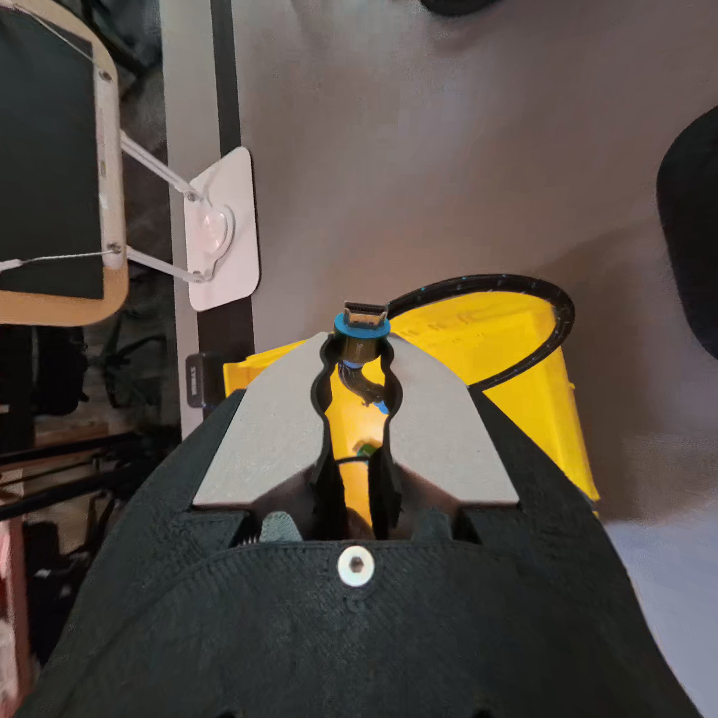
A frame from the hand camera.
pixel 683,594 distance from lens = 0.216 m
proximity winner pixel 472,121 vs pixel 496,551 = pixel 496,551
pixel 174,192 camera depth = 0.541 m
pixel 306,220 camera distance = 0.391 m
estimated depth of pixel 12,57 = 0.281 m
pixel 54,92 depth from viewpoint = 0.299 m
